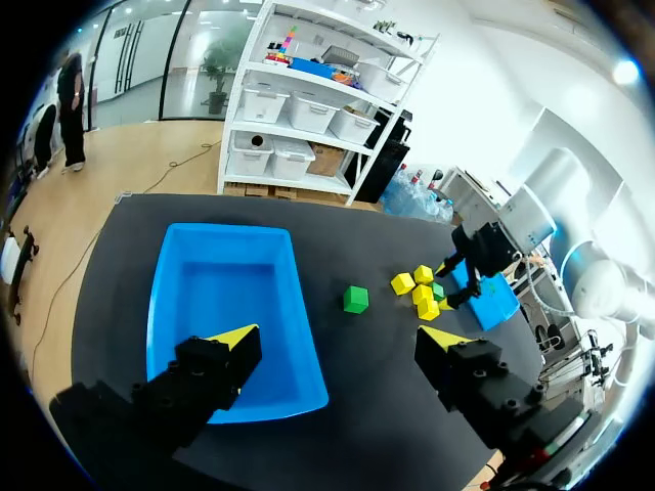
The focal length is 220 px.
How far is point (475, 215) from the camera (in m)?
2.54
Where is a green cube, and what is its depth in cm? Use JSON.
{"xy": [355, 297], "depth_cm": 31.8}
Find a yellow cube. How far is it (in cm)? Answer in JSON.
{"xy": [403, 283], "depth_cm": 38.3}
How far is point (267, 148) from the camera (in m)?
1.31
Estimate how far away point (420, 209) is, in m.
1.73
